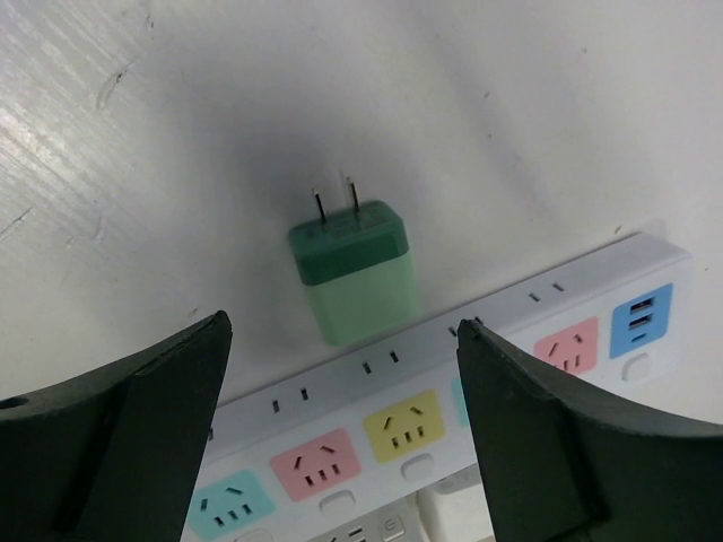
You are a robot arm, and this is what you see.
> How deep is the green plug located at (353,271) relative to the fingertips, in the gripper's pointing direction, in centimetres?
1.9
